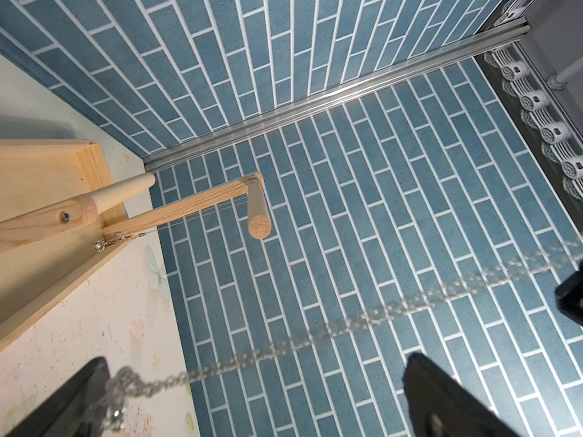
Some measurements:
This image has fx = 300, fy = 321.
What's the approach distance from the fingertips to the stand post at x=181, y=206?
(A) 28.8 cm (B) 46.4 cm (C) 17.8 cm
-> A
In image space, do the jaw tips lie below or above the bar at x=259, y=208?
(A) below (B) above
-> A
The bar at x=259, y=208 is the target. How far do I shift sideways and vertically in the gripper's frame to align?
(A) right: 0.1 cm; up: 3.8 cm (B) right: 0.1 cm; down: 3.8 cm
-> B
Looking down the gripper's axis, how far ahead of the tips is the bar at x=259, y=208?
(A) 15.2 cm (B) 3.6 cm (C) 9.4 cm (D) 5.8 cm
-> A
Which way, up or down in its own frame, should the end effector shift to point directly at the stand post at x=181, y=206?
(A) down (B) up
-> A
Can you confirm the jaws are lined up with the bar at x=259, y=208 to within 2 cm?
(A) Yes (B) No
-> B
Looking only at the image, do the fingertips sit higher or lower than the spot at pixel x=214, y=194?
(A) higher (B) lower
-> B
